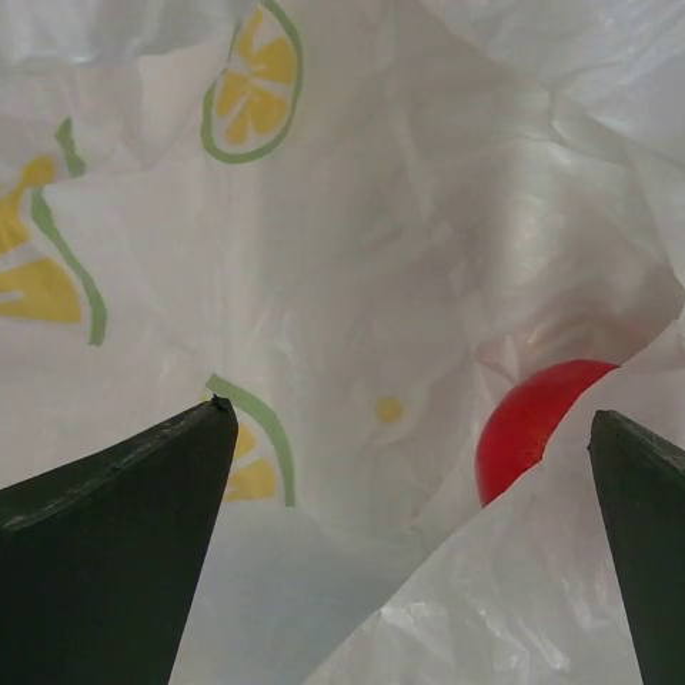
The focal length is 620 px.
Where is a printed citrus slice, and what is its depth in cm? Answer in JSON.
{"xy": [250, 99], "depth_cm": 25.4}
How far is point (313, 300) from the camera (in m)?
0.264
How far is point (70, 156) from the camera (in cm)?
28.3
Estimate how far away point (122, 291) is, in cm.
29.2
